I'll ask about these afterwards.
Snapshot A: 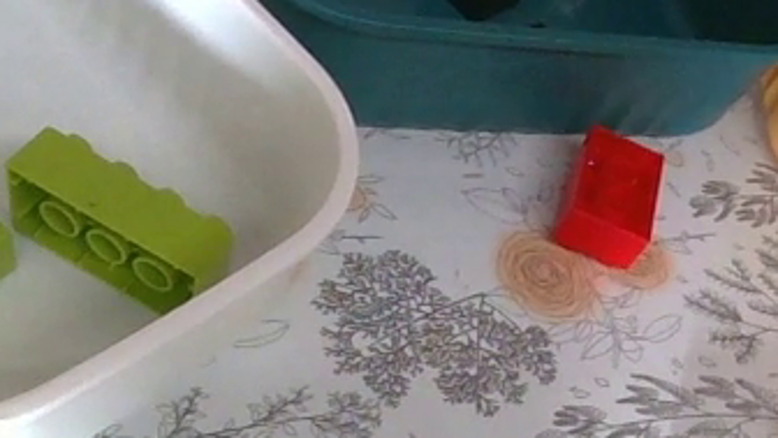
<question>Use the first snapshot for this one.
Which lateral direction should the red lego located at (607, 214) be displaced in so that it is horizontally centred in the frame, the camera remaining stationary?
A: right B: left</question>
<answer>B: left</answer>
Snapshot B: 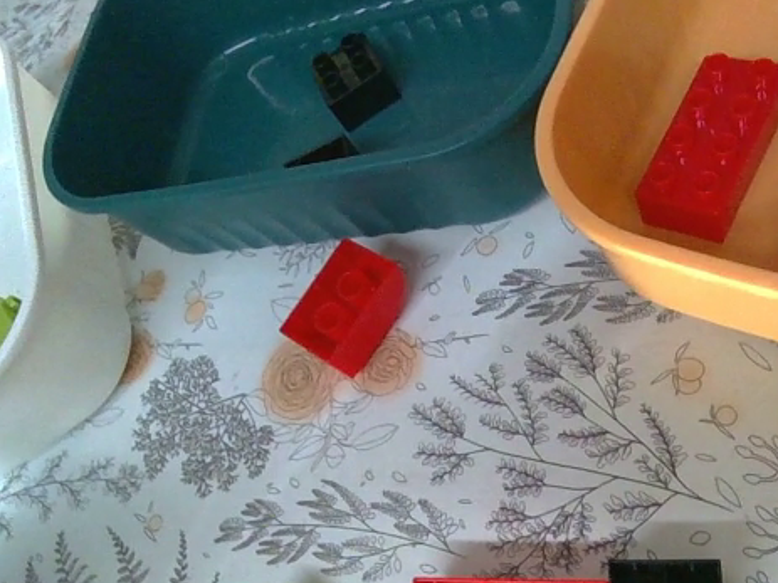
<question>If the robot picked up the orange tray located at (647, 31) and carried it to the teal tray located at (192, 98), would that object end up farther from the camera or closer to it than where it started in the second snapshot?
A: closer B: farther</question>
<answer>B: farther</answer>
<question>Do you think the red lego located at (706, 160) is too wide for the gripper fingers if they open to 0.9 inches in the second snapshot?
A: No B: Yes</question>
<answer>B: Yes</answer>
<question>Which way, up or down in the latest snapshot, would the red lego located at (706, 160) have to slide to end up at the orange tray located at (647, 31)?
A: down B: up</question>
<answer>B: up</answer>
